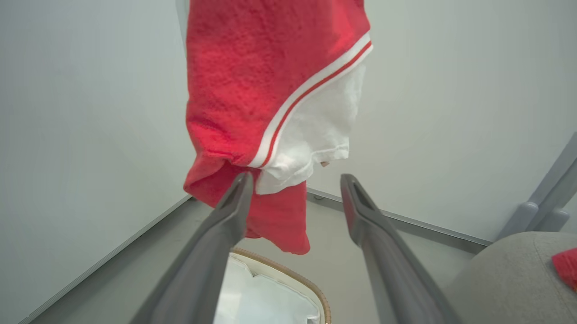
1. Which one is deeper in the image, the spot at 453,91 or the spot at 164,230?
The spot at 164,230
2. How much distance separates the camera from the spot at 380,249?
6.8 cm
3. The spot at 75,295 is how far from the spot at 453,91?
104.3 cm
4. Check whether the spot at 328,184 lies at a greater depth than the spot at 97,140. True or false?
True
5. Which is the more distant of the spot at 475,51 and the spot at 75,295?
The spot at 75,295
